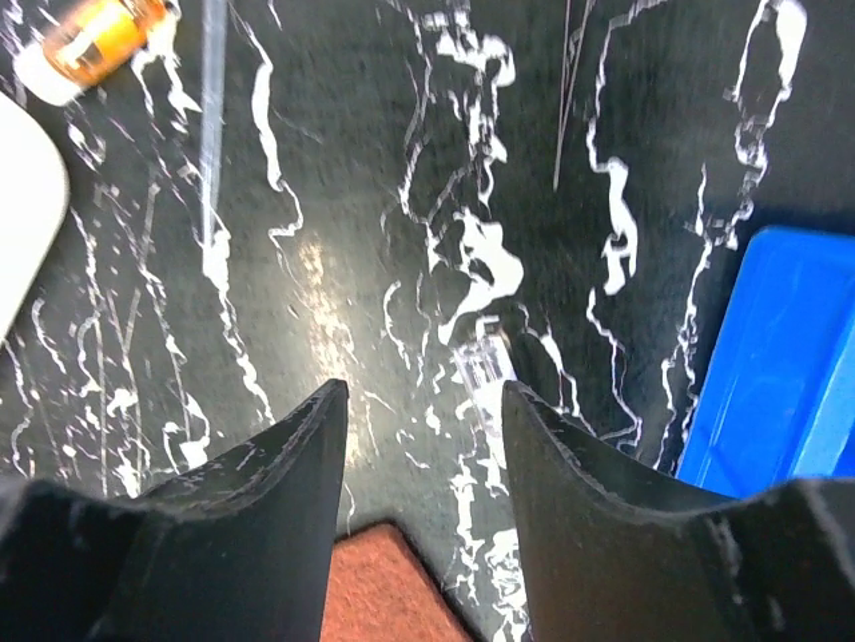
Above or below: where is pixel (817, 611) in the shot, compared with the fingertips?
Below
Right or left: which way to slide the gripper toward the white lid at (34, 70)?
Left
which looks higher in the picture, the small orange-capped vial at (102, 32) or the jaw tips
The small orange-capped vial at (102, 32)
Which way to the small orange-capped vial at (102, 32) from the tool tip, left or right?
Left
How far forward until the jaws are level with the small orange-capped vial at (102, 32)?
0.145 metres
